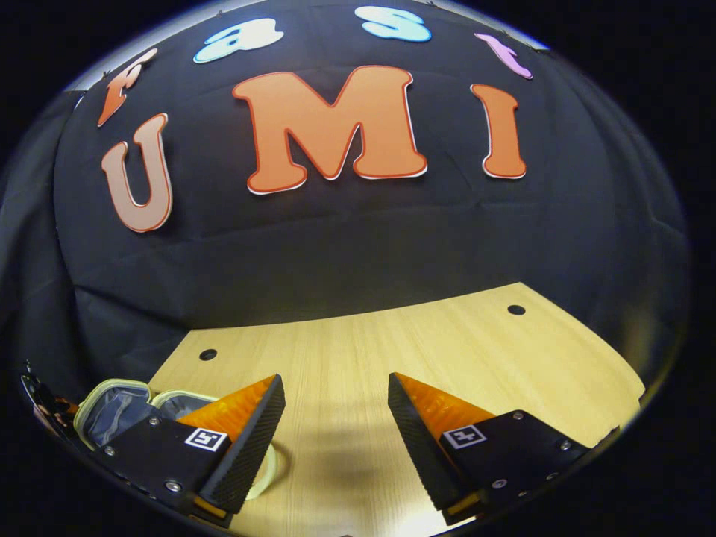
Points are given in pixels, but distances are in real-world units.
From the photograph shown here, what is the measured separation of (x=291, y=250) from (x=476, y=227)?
17.00 inches

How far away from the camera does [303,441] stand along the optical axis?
0.260 meters

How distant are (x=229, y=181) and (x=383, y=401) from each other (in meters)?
0.537

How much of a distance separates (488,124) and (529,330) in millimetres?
548

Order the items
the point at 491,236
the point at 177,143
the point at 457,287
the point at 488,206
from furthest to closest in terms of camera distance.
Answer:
the point at 457,287 → the point at 491,236 → the point at 488,206 → the point at 177,143

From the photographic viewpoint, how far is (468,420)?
0.262ft

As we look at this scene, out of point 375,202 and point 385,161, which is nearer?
point 385,161

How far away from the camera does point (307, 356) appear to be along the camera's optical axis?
18.41 inches

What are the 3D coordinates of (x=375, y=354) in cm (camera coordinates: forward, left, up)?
(46.3, -4.0, -20.2)

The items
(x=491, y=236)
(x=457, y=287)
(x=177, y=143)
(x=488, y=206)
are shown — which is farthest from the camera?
(x=457, y=287)

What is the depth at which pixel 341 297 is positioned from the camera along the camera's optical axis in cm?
56.9

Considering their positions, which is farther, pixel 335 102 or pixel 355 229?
pixel 355 229

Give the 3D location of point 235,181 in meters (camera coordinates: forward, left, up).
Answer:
(0.384, 0.230, 0.194)

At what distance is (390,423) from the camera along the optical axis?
0.294 m

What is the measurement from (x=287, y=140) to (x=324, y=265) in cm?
30.6

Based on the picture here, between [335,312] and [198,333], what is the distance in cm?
41.1

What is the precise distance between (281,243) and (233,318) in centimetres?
29.0

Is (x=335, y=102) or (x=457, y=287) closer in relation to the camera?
(x=335, y=102)

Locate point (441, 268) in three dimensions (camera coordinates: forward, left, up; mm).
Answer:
(563, -209, 2)

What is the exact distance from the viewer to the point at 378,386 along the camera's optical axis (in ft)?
1.236

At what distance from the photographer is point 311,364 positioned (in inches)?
17.42

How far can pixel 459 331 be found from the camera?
502mm

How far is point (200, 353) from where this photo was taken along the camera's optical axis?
460 mm
